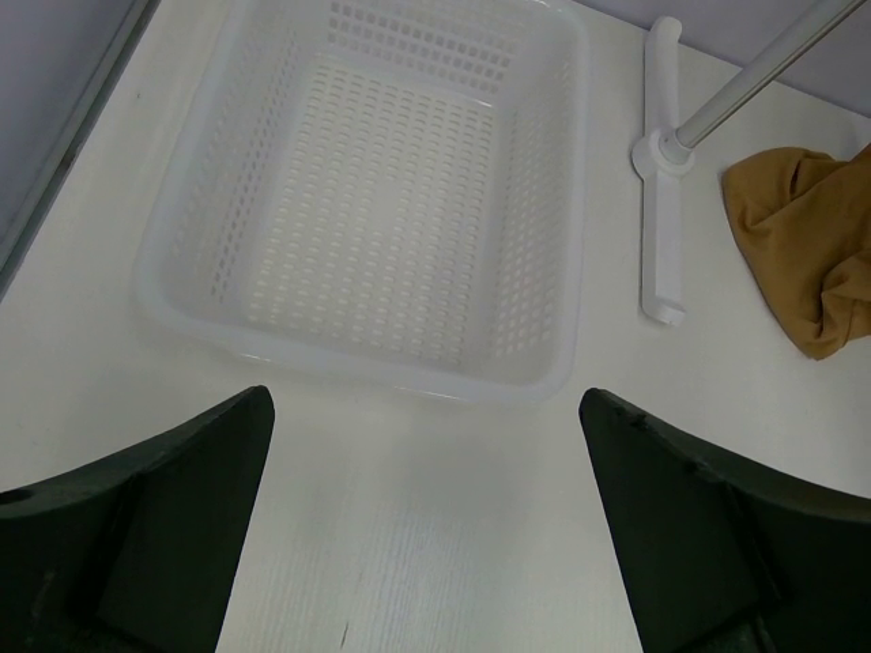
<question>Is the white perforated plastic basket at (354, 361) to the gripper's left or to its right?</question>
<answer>Hmm, left.</answer>
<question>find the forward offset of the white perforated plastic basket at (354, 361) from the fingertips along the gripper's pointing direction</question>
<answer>The white perforated plastic basket at (354, 361): 0.102 m.</answer>
